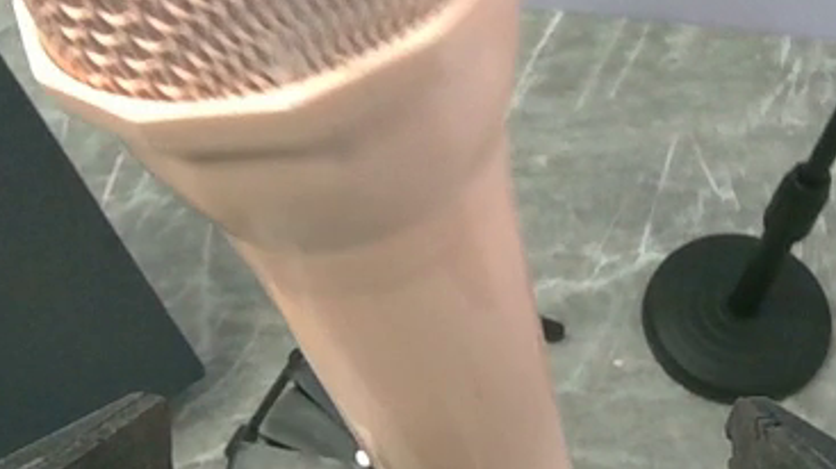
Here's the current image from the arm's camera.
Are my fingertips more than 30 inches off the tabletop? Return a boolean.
false
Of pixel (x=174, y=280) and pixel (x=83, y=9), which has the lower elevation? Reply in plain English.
Pixel (x=174, y=280) is lower.
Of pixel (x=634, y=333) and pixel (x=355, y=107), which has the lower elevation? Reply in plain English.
Pixel (x=634, y=333) is lower.
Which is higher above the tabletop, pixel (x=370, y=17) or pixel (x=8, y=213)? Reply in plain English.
Pixel (x=370, y=17) is higher.
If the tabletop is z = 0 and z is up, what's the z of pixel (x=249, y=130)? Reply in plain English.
It's 18.3 inches up.
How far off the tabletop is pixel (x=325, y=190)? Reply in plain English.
Its height is 17.9 inches.
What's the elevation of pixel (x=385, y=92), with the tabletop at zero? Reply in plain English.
Its height is 18.3 inches.
